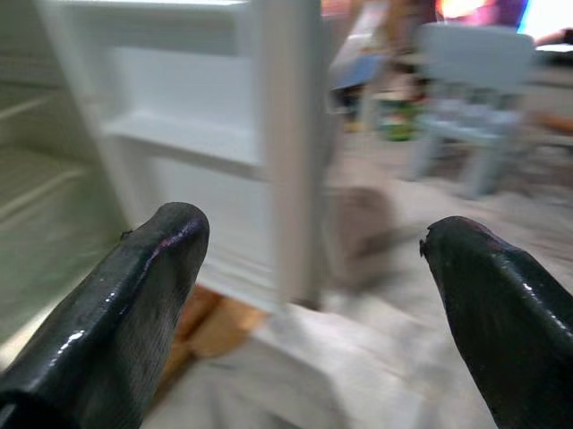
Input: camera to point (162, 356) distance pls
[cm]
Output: Its depth is about 7.7 cm.
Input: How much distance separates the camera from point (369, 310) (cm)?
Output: It's roughly 102.6 cm from the lens.
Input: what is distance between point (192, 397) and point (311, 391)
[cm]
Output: The distance is about 28.6 cm.
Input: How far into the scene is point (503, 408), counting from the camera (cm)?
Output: 7.1 cm, roughly.
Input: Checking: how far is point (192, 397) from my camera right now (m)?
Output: The depth is 0.865 m.
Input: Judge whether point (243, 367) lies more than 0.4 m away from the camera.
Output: yes
